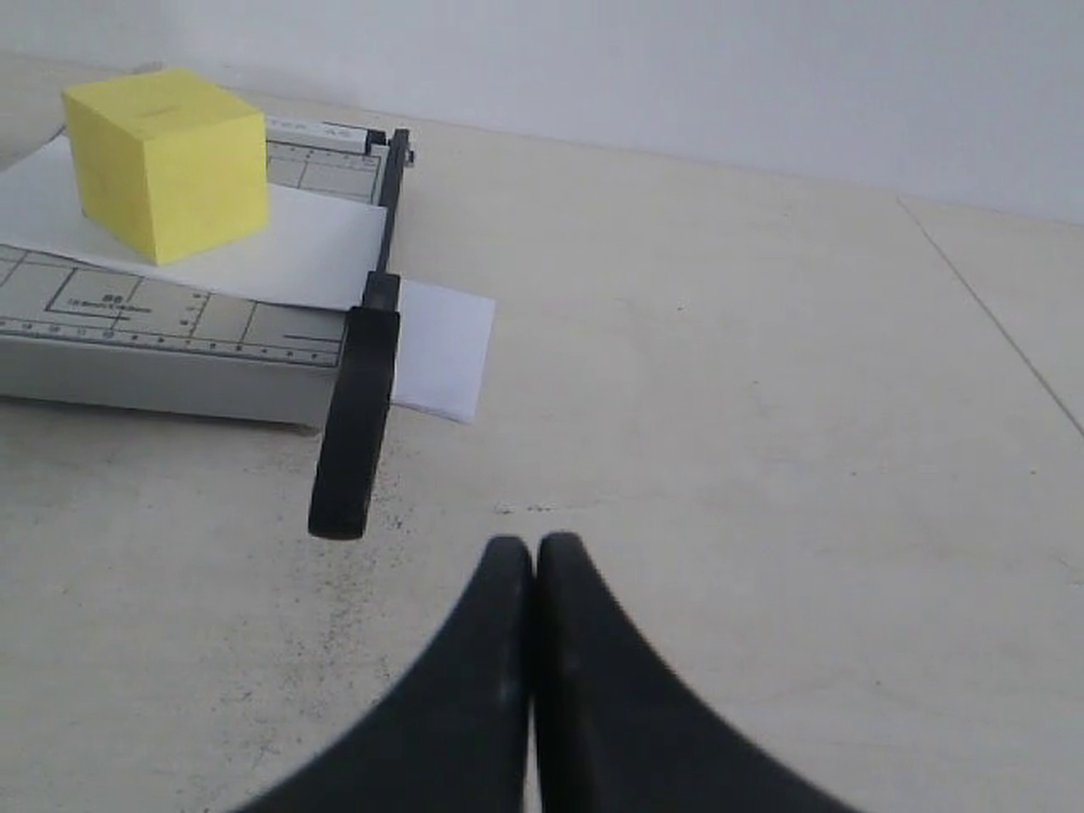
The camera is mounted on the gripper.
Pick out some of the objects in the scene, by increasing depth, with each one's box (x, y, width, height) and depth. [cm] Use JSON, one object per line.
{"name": "gray paper cutter", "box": [0, 117, 413, 422], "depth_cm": 33.5}
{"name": "yellow cube", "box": [63, 69, 205, 195], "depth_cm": 35.8}
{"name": "white paper sheet", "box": [0, 137, 384, 173], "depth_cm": 41.1}
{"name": "white paper sheet", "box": [393, 281, 102, 141], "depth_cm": 44.3}

